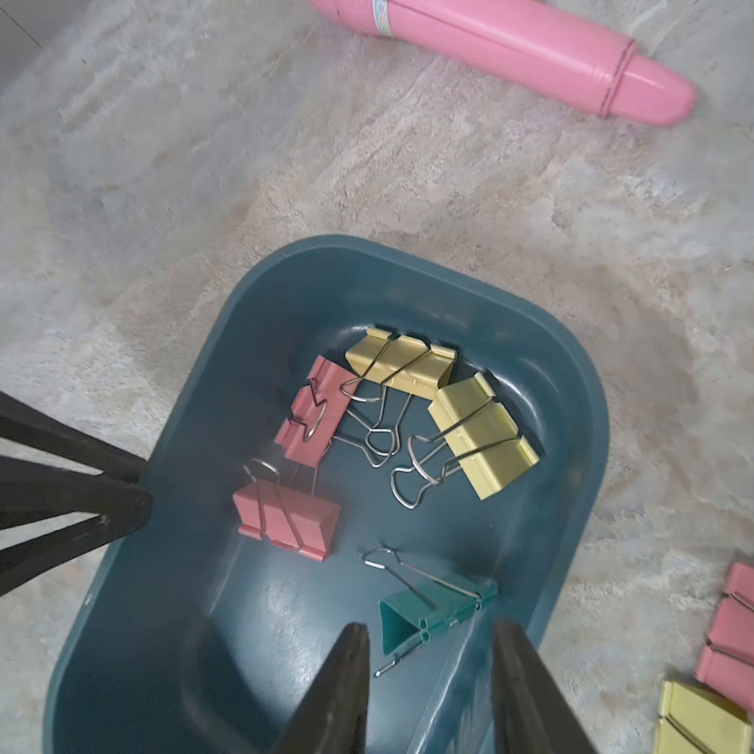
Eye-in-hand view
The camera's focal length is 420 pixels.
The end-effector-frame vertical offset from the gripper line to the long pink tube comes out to one hundred forty-five millimetres up.
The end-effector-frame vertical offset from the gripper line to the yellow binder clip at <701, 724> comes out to ninety-seven millimetres down.
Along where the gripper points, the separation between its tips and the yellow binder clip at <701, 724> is thirty-six millimetres.
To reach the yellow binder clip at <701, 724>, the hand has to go right.
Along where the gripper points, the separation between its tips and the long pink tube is two hundred eight millimetres.
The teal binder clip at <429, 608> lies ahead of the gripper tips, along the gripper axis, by fifty-three millimetres.
